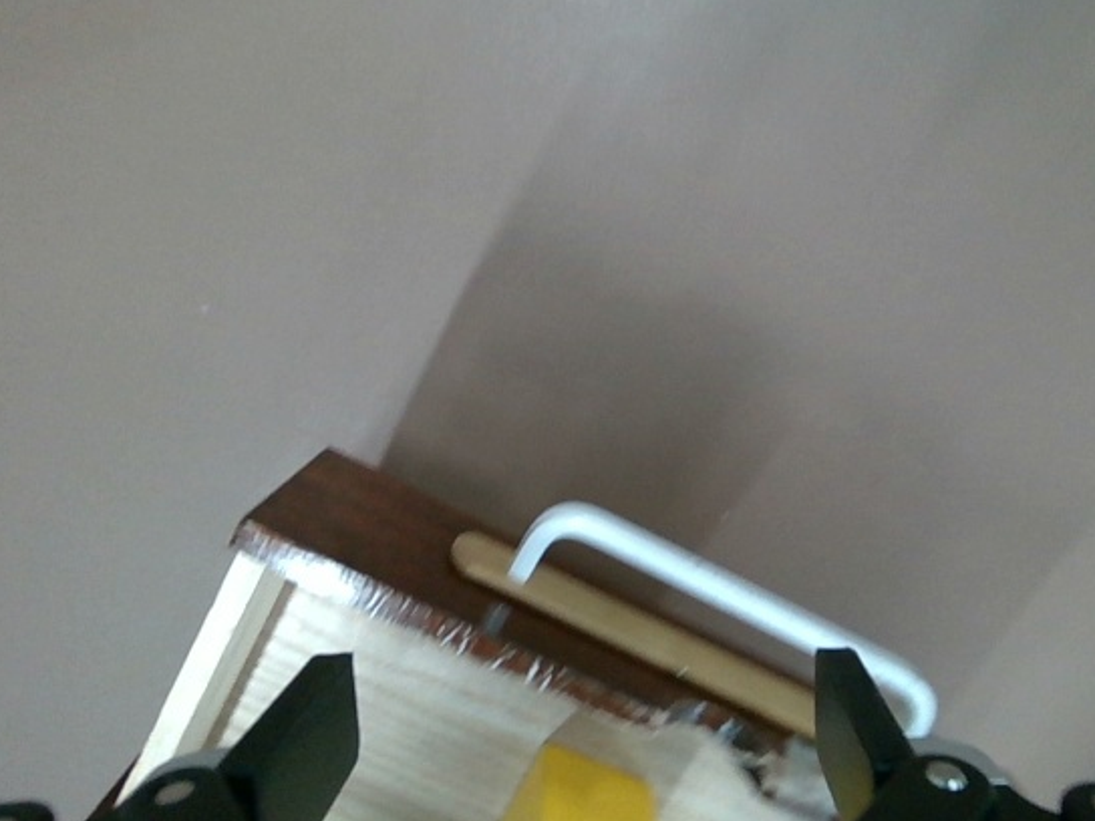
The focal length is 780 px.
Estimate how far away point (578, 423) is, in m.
0.398
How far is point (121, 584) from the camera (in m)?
0.411
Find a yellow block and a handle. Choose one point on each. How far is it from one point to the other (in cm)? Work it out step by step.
Yellow block: at (576, 811), depth ≈ 28.2 cm
Handle: at (711, 590), depth ≈ 26.6 cm
Offset across the image ≈ 9.8 cm
Depth offset = 28.2 - 26.6 = 1.6 cm
Total distance = √(offset across the image² + depth offset²) = √(9.8² + 1.6²) = 9.9 cm
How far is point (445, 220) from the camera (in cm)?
36.9
